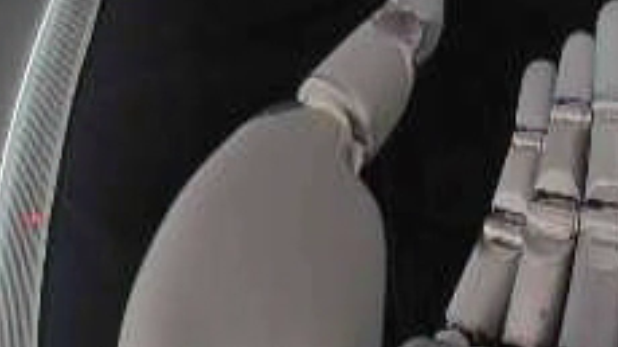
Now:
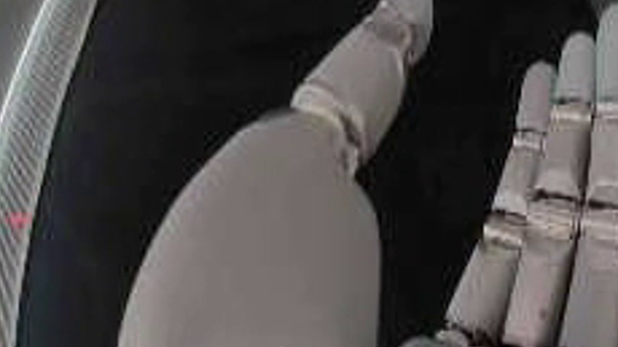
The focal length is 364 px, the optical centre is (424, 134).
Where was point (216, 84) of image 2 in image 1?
[225, 68]
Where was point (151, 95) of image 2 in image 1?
[161, 85]
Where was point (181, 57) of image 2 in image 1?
[189, 45]
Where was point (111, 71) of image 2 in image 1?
[120, 65]
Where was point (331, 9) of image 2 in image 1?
out of view
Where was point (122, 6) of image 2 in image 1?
[127, 1]
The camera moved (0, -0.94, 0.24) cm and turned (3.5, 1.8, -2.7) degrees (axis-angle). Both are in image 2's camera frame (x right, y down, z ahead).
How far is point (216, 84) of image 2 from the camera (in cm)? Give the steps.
Same point in image 1: (225, 68)
Lens distortion: too large to triangulate
Estimated depth ≈ 97.2 cm
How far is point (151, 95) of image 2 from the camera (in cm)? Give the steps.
Same point in image 1: (161, 85)
Lens distortion: too large to triangulate
Estimated depth ≈ 103.4 cm
